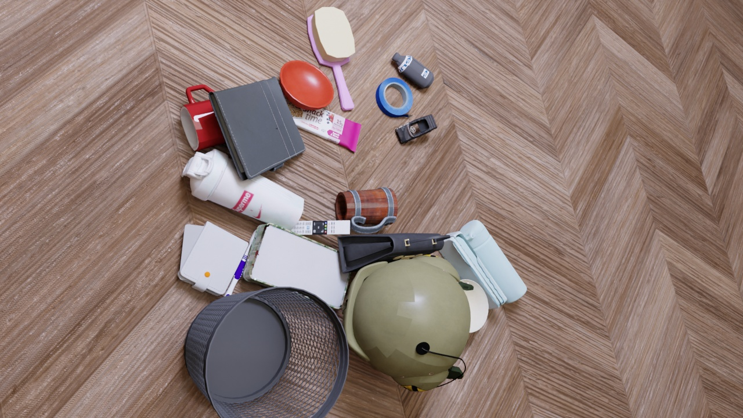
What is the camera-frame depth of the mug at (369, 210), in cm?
110.0
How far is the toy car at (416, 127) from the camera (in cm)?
122.4
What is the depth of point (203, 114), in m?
0.952
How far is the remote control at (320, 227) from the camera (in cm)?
105.7
